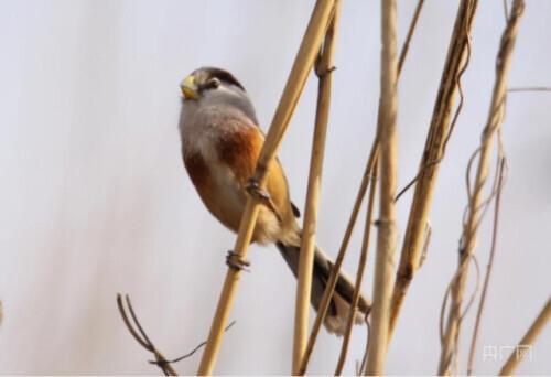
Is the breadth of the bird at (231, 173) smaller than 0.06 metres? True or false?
True

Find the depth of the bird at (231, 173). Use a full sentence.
The bird at (231, 173) appears at a camera distance of 0.704 metres.

